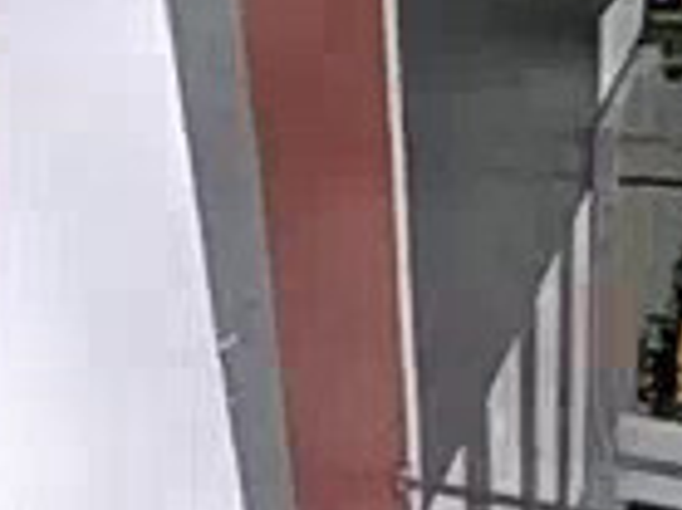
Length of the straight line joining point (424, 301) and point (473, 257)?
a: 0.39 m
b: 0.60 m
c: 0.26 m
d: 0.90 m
b
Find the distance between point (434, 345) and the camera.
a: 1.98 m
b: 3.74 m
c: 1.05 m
b
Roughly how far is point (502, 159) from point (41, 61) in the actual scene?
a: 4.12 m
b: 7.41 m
a
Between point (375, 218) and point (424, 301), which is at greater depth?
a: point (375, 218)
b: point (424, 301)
b
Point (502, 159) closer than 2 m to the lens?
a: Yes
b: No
b
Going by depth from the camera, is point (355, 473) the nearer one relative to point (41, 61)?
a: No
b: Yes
a
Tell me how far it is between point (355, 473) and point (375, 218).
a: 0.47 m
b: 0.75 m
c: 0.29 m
b
